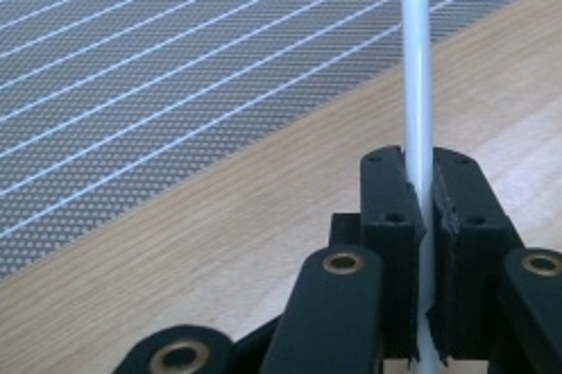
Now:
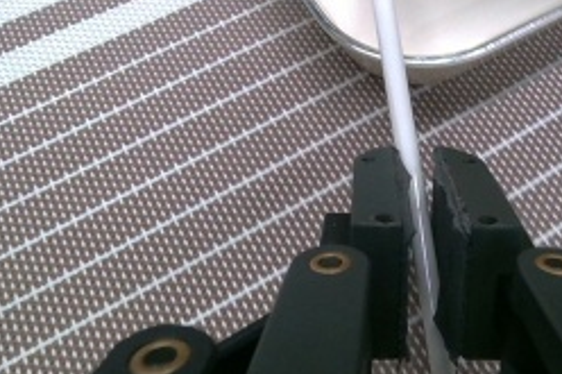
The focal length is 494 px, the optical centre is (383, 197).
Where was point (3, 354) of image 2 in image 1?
[49, 32]
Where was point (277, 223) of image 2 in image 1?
out of view
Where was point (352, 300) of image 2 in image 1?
on the gripper
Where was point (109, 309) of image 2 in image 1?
[120, 7]
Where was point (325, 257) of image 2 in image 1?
on the gripper
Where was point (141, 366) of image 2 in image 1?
on the gripper
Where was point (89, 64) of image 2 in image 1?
out of view
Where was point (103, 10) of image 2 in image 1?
out of view
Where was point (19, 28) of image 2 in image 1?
out of view
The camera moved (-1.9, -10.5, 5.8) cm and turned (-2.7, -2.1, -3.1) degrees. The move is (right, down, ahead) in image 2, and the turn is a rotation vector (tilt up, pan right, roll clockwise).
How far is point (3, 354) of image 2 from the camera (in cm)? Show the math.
Match in image 1: (49, 32)
Lens distortion: small
Without the rotation = (49, 32) rotated by (2.7, 2.1, 3.1) degrees = (79, -7)
Disparity in y = -7 - 354 = -361 px
Pixels from centre = -7 - 197 = -204 px
Depth = (focal length × move down - pixels from centre × move ahead) / disparity = (494 × (-10.5) - (-204) × 5.8) / (-361) = (-5187 - (-1183.2)) / (-361) = -4003.8 / (-361) = 11.1 cm
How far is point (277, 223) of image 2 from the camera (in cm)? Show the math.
Match in image 1: out of view, so can't triangulate
Estimated depth ≈ 12.1 cm
